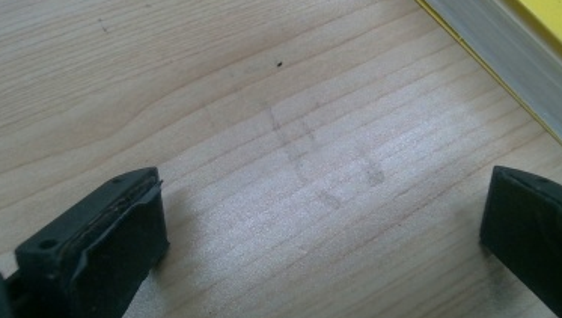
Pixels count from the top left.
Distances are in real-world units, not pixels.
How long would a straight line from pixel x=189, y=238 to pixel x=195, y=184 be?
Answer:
1.7 centimetres
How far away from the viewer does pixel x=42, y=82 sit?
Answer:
11.9 centimetres
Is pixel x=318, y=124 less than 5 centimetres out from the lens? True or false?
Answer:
False
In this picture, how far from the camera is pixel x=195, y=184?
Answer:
10.4 centimetres
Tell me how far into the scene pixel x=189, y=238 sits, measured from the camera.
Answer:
9.9 centimetres
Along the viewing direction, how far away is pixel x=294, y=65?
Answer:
11.9 centimetres
